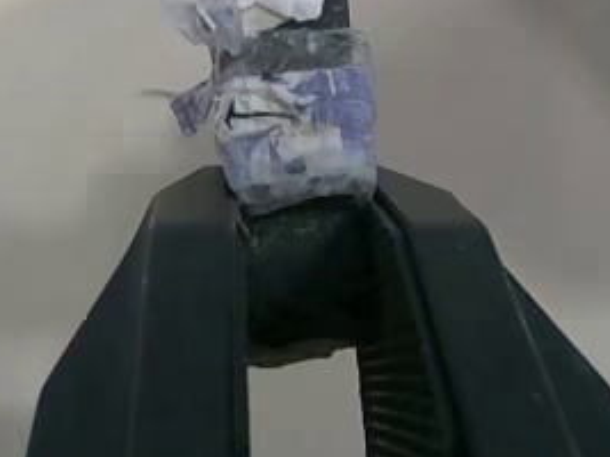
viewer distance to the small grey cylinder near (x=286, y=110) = 0.087 meters
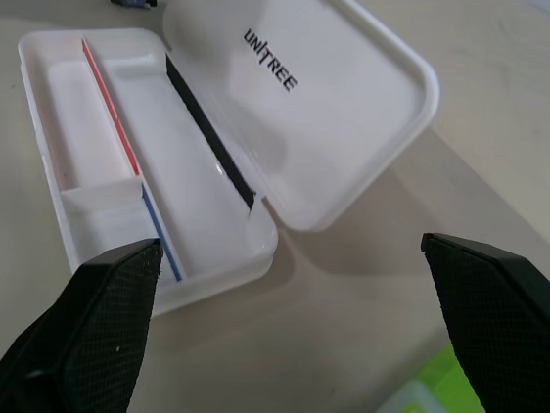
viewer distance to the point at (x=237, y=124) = 0.211 meters
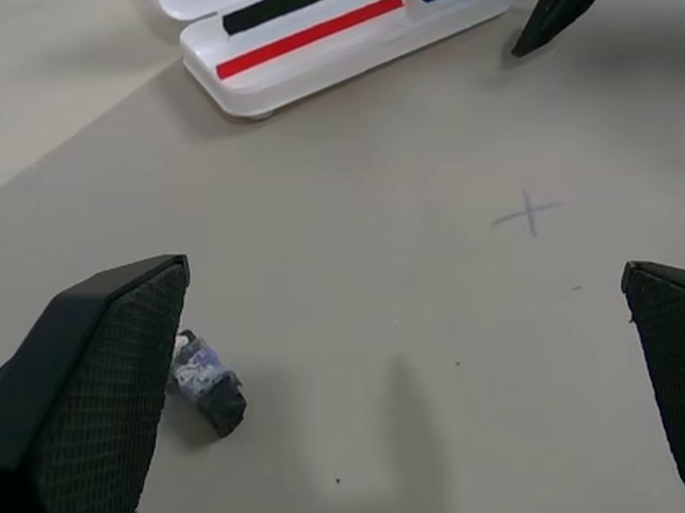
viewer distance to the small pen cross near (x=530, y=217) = 0.274 meters
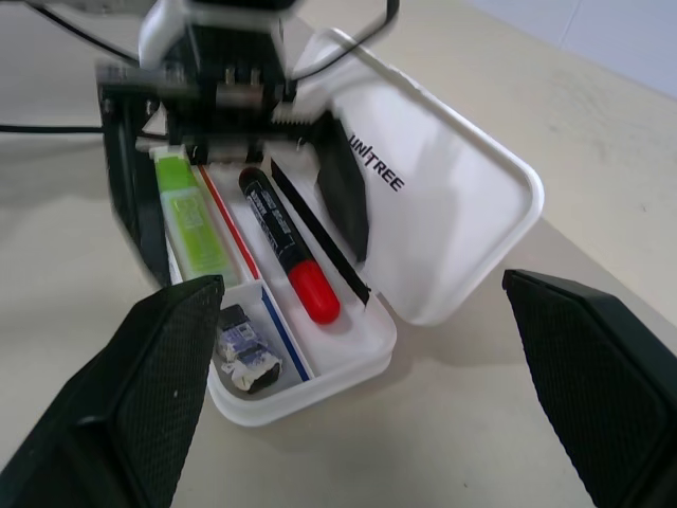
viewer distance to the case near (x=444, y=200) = 0.184 meters
